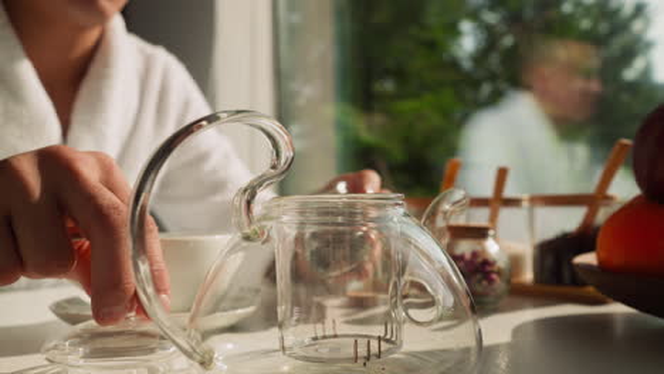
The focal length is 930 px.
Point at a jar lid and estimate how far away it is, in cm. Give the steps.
Position in the image: (470, 231)
Opposite edges: (447, 231), (493, 231)
Apparent size = 493 − 447 = 46 px
Physical size ≈ 4.1 cm
Distance = focal length × physical size / apparent size = 930 × 4.1 / 46 = 82.9 cm
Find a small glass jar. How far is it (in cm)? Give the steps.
Position in the image: (480, 262)
Opposite edges: (463, 224), (497, 306)
Apparent size = √((497 − 463)² + (306 − 224)²) = 89 px
Physical size ≈ 7.9 cm
Distance = focal length × physical size / apparent size = 930 × 7.9 / 89 = 82.6 cm
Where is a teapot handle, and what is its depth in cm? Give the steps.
Position in the image: (240, 213)
Opposite edges: (152, 318), (249, 111)
Apparent size = √((249 − 152)² + (318 − 111)²) = 229 px
Physical size ≈ 13.1 cm
Distance = focal length × physical size / apparent size = 930 × 13.1 / 229 = 53.2 cm
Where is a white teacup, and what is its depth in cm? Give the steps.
Position in the image: (189, 264)
Opposite edges: (173, 312), (197, 235)
Apparent size = √((197 − 173)² + (312 − 235)²) = 81 px
Physical size ≈ 6.1 cm
Distance = focal length × physical size / apparent size = 930 × 6.1 / 81 = 70.0 cm
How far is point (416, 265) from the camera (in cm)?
57.0
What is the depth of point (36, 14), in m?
1.152
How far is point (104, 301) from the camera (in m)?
0.575
